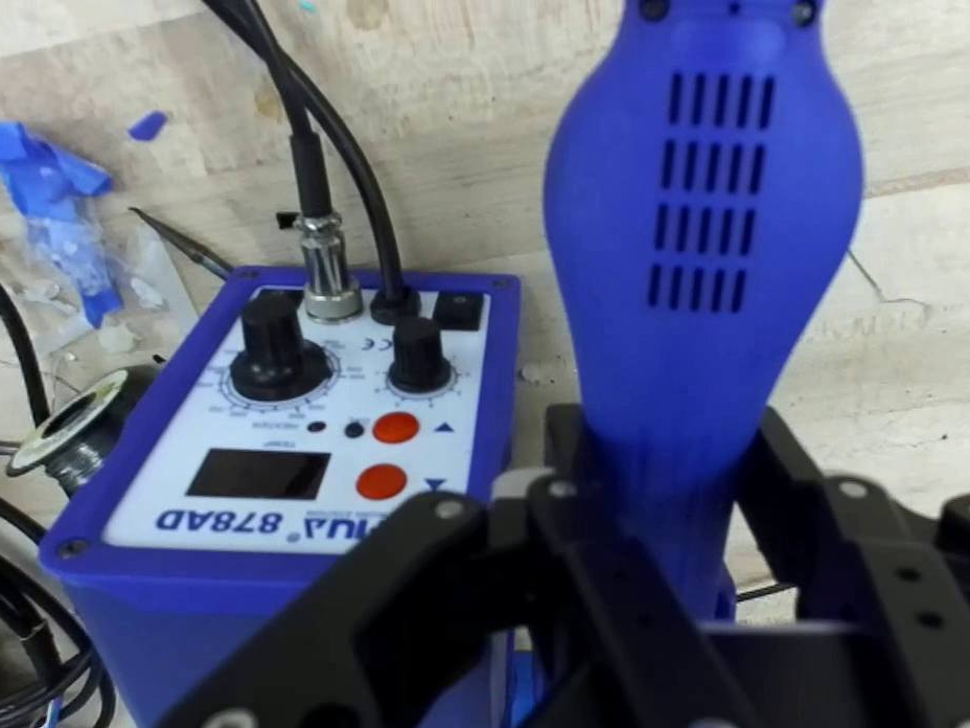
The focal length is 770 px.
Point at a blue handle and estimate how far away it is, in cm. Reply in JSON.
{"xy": [703, 181], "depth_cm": 12.2}
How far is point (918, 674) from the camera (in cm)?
7.9
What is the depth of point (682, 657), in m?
0.08
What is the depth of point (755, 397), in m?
0.14
